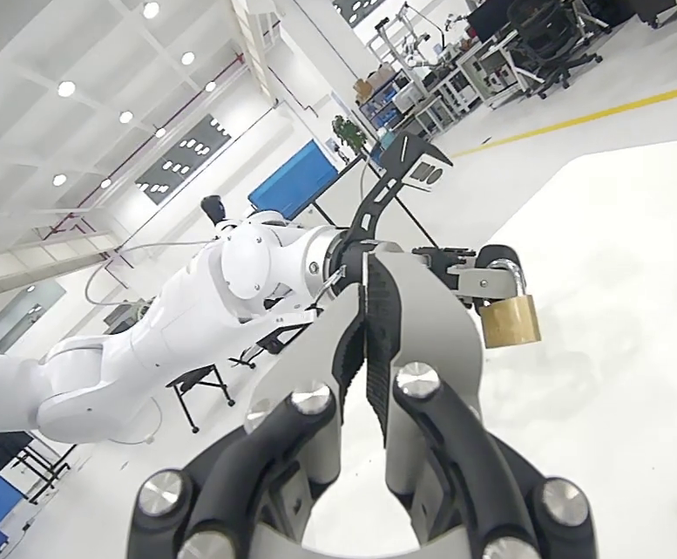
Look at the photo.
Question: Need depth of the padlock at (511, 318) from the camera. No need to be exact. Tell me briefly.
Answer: From the lens, the padlock at (511, 318) is about 12 inches away.

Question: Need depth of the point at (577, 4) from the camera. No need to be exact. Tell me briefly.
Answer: From the lens, the point at (577, 4) is about 156 inches away.

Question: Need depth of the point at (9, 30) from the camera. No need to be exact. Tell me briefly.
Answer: From the lens, the point at (9, 30) is about 117 inches away.

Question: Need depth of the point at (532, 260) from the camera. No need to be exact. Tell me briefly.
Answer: From the lens, the point at (532, 260) is about 20 inches away.

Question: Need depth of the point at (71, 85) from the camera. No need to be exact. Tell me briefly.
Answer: From the lens, the point at (71, 85) is about 156 inches away.

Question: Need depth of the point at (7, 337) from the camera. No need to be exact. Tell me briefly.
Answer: From the lens, the point at (7, 337) is about 209 inches away.

